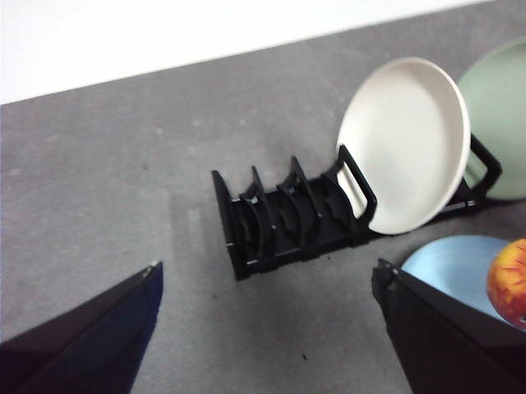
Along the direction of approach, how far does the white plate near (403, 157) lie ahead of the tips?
31.8 cm
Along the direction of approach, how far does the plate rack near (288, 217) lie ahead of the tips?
33.8 cm
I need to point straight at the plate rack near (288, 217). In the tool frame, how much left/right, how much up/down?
right 2.5 cm, then down 12.5 cm
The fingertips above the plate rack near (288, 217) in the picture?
no
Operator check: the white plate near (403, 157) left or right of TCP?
right
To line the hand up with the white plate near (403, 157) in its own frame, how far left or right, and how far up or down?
right 15.9 cm, then down 3.9 cm
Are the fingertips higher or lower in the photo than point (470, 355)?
higher
